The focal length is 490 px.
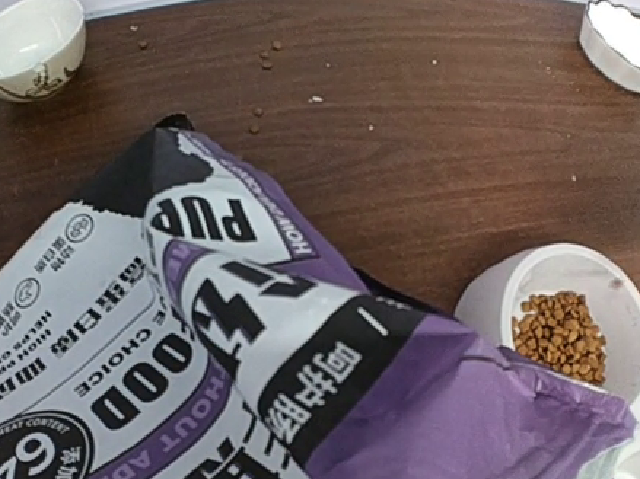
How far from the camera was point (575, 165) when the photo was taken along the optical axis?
43.5 cm

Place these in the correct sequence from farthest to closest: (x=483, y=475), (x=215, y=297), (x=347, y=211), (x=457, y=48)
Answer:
(x=457, y=48) → (x=347, y=211) → (x=215, y=297) → (x=483, y=475)

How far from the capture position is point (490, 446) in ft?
0.236

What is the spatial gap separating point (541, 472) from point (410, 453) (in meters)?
0.026

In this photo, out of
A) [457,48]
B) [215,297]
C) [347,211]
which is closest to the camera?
[215,297]

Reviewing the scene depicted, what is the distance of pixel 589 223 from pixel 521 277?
0.152 m

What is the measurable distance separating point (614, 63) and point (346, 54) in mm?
318

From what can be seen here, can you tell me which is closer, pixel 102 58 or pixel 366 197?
pixel 366 197

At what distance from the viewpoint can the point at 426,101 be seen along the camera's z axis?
1.460 feet

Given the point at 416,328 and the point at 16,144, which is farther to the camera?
the point at 16,144

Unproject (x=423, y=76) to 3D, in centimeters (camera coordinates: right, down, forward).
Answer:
(10.2, -16.2, 46.1)

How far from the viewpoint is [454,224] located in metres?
0.384

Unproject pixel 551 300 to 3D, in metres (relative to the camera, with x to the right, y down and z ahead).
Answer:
(0.178, 0.043, 0.347)

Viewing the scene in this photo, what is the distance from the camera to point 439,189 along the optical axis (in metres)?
0.399

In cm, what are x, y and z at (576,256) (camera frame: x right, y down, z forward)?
(18.9, 0.9, 32.8)

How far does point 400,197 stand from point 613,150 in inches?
10.29

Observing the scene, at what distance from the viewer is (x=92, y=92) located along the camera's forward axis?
1.357 ft

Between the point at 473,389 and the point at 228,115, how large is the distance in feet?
1.230

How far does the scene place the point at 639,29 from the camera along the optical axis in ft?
1.706

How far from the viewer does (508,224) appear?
15.40 inches

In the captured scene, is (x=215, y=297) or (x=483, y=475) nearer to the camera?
(x=483, y=475)

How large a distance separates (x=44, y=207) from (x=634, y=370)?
47.3 centimetres

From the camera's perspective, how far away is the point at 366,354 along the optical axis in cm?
8.4
